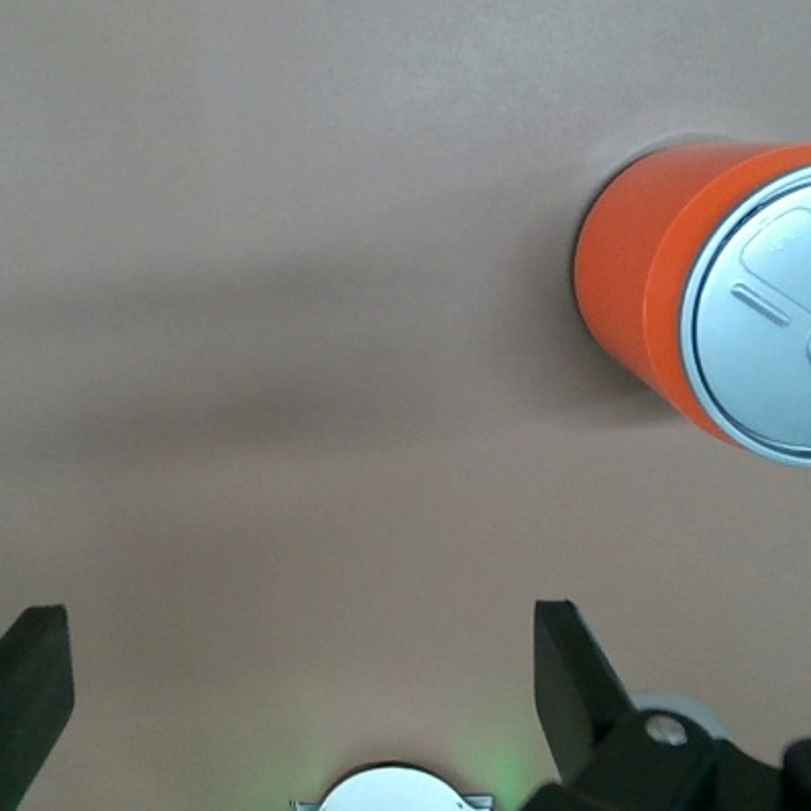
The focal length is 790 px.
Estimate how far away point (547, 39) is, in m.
0.569
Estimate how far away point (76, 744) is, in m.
0.718
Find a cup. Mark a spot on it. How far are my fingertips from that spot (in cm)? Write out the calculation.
Where the fingertips would meet: pixel (303, 614), depth ≈ 16.4 cm
Cup: pixel (677, 284), depth ≈ 41.3 cm
Forward = object depth − fingertip depth = 41.3 − 16.4 = 24.9 cm
Right of the fingertips ≈ 18.0 cm
Down from the fingertips ≈ -8.2 cm
Distance = √(forward² + right² + down²) = √(24.9² + 18.0² + (-8.2)²) = 31.8 cm
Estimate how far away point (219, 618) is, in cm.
68.2
